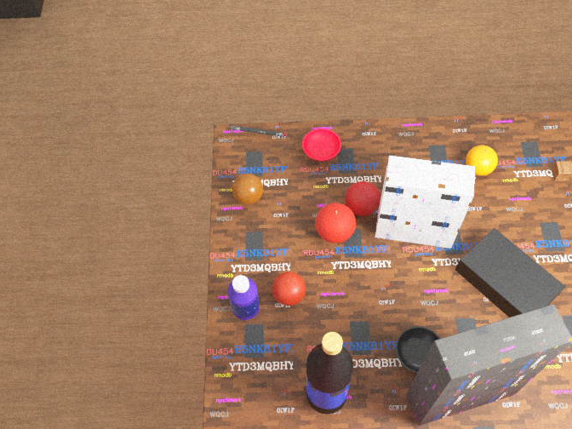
The camera is separated from the surface at 358,28 by 2.75 meters.
Looking through the camera, the box @ 486,363 is about 0.94 meters away.
In camera coordinates, the ball @ 247,189 has a depth of 1.39 meters.
The image puts the surface at 94,404 at a depth of 2.02 meters.
